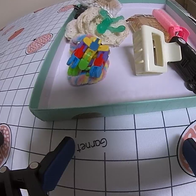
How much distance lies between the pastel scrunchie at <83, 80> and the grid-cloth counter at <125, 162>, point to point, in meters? about 0.092 m
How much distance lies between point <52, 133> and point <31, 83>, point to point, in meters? about 0.093 m
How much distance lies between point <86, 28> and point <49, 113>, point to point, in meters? about 0.127 m
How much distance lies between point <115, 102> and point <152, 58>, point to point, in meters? about 0.060 m
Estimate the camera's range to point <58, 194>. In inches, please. about 3.8 in
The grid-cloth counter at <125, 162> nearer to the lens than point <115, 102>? yes
